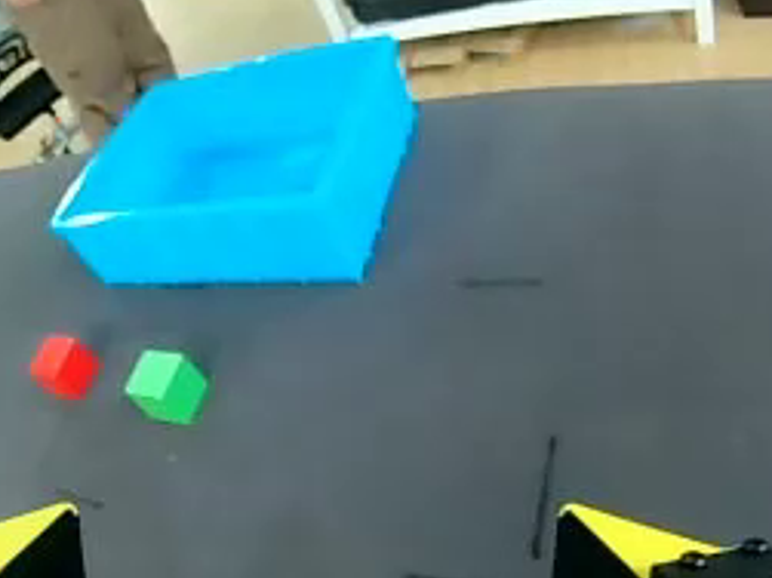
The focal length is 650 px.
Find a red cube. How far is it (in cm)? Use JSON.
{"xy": [63, 367], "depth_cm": 40.2}
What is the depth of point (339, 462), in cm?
31.1
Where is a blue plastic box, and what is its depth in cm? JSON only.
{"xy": [247, 173], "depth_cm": 50.6}
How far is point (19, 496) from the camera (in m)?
0.38
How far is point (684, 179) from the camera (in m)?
0.34
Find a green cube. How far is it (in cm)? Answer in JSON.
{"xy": [167, 382], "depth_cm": 35.2}
